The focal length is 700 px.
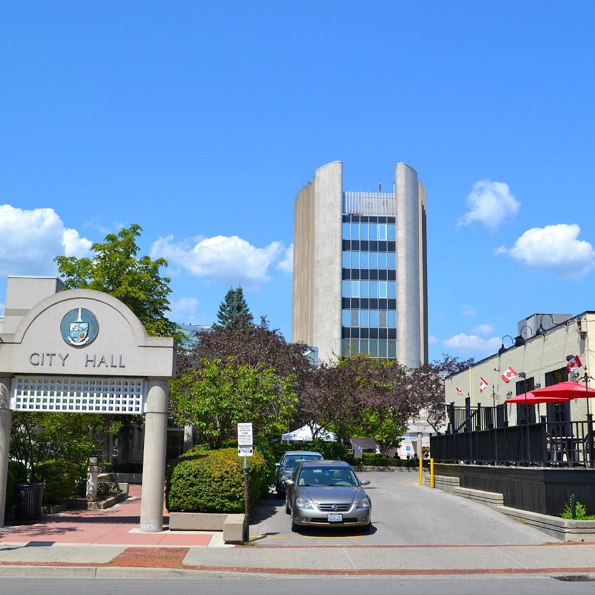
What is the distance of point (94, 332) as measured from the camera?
1557 cm

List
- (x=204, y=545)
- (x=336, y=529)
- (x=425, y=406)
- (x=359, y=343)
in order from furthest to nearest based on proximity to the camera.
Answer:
(x=359, y=343), (x=425, y=406), (x=336, y=529), (x=204, y=545)

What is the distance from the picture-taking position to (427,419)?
4788 centimetres

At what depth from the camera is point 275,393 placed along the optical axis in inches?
990

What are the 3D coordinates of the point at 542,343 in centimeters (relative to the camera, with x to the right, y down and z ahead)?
(818, 153, 2344)

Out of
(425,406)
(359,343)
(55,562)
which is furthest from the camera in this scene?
(359,343)

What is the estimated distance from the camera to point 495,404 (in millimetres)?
27859

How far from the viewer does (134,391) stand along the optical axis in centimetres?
1569

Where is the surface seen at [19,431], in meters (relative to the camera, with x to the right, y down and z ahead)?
(-7.46, 3.60, 18.84)

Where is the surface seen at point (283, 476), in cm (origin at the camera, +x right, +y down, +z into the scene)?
(-43, 562, 2211)

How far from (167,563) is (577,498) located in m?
8.91

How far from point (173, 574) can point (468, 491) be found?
12491 millimetres

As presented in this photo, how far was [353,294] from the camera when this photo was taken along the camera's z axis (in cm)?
7756

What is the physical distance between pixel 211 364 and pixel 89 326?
8239mm

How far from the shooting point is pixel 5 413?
613 inches

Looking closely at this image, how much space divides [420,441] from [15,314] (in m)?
35.9

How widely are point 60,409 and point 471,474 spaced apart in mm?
12578

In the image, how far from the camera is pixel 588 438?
15695 mm

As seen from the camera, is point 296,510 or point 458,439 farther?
point 458,439

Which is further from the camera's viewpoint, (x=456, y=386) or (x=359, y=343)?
(x=359, y=343)

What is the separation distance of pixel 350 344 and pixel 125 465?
115ft

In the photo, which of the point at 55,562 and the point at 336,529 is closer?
the point at 55,562

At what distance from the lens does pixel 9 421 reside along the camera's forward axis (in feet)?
51.5
